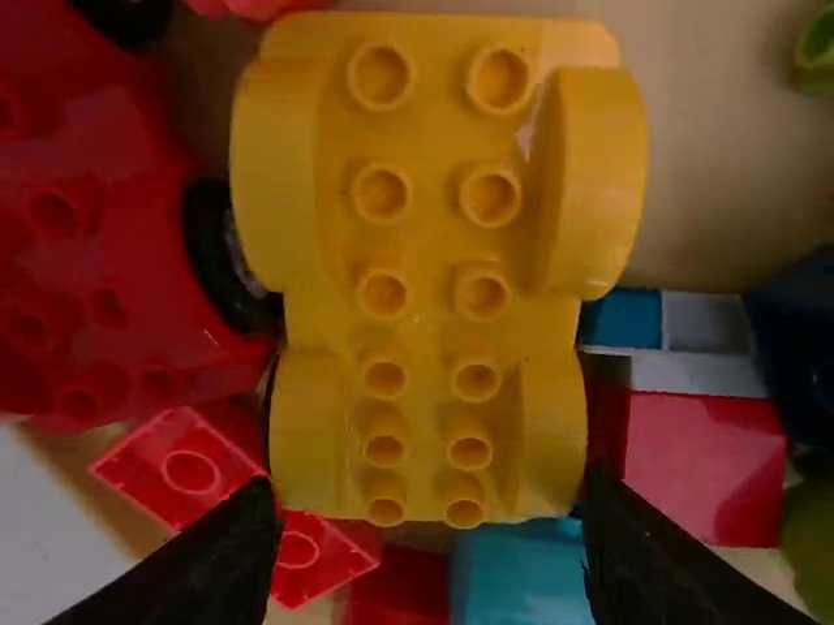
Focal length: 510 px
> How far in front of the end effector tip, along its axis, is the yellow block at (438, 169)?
0.4 in.
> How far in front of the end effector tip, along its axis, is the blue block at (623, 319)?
0.5 in.
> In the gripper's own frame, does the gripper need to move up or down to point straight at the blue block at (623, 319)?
Up.
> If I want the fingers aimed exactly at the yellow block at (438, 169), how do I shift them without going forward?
Right 0.0 in, up 2.3 in.
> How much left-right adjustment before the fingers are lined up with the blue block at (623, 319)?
Right 1.4 in.
